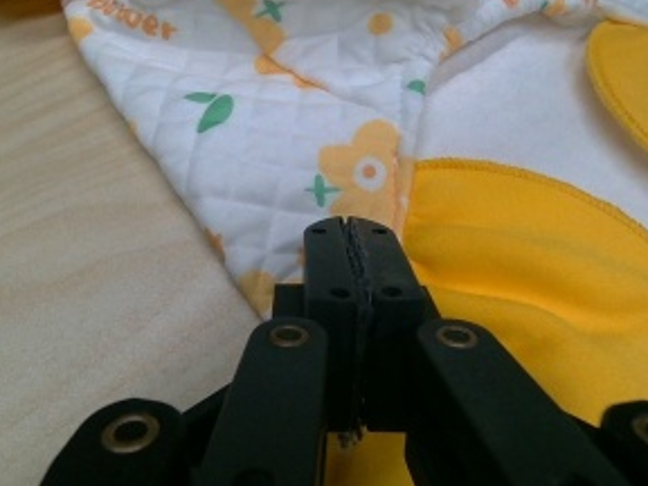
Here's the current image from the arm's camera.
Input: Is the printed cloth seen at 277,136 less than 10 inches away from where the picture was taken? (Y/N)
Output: Y
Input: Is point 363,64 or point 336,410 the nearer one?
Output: point 336,410
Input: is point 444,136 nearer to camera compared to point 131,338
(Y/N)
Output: N
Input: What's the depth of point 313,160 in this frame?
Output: about 4.7 inches
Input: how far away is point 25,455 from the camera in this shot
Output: about 3.7 inches
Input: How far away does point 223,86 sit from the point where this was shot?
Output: about 5.2 inches
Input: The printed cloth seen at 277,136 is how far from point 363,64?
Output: about 1.4 inches
